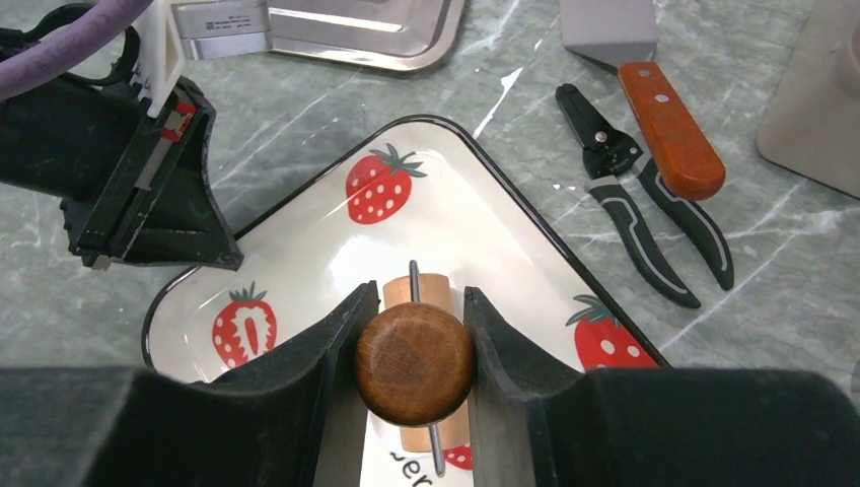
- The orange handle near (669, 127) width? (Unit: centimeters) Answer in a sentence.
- Edge to edge, the orange handle near (669, 127) spans 2.8 cm.
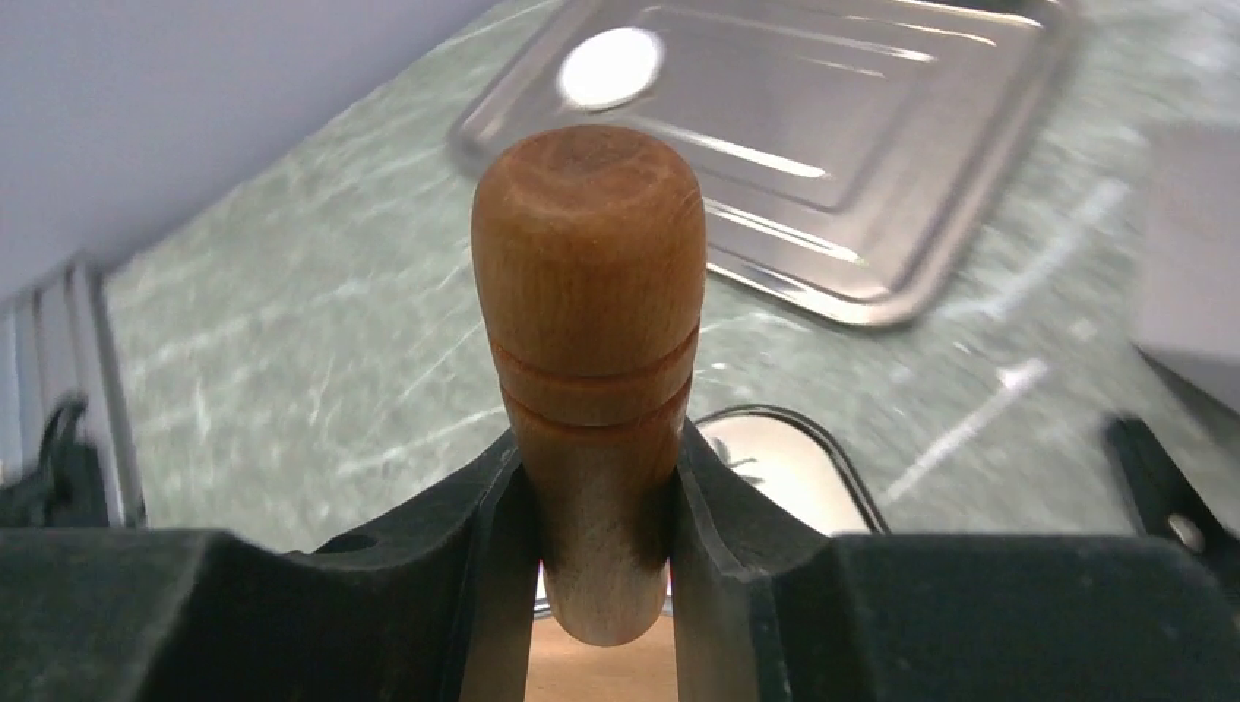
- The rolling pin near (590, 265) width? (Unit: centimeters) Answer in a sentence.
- Edge to edge, the rolling pin near (590, 265) spans 2.7 cm.
